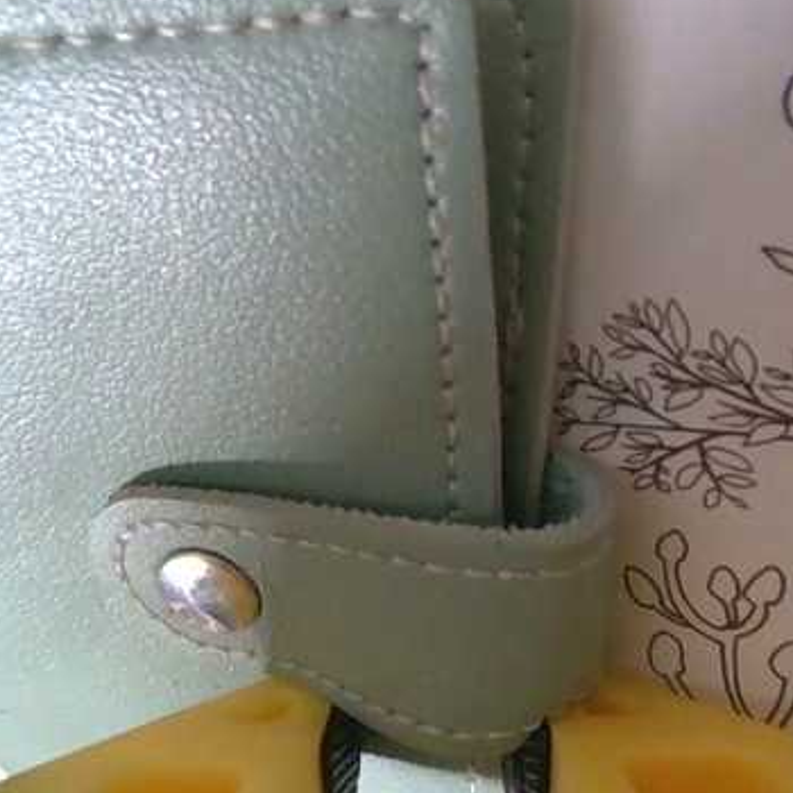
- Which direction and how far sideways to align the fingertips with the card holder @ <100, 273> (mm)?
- 27 millimetres to the left.
